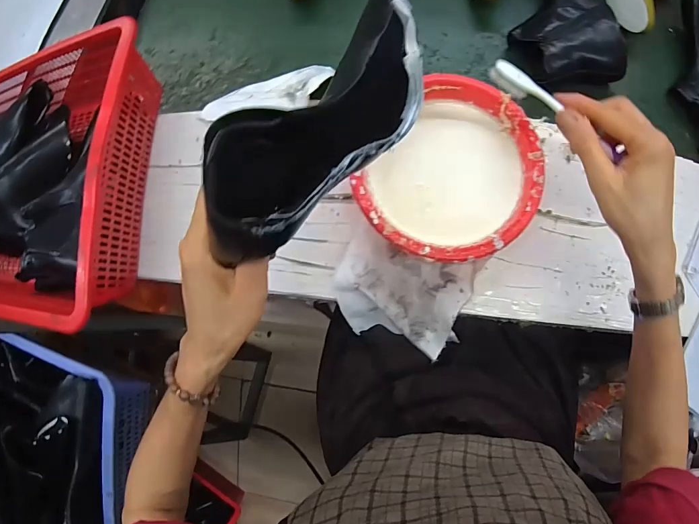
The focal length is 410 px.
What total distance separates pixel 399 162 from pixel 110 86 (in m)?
0.328

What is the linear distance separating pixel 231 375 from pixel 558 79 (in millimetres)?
1153

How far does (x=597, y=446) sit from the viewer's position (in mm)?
573

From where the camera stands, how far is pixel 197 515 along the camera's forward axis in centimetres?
104.9

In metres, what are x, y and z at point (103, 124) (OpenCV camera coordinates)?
(-0.259, -0.148, 0.364)

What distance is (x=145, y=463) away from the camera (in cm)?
29.8

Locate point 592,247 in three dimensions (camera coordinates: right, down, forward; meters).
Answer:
(0.284, -0.021, 0.426)

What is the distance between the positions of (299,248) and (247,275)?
195mm

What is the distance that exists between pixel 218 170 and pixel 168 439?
0.225 m

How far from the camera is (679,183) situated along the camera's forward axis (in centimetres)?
41.6

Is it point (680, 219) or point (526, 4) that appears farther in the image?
point (526, 4)

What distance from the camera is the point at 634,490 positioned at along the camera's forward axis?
0.795ft

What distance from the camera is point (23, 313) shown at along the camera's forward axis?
0.359 metres

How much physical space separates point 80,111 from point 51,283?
0.999ft

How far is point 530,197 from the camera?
1.234 feet

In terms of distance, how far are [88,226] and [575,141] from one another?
0.443 m

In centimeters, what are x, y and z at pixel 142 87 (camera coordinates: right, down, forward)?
(-27.0, -23.1, 45.6)

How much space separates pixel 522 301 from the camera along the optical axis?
1.433ft

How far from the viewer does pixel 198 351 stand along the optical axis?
0.922 feet
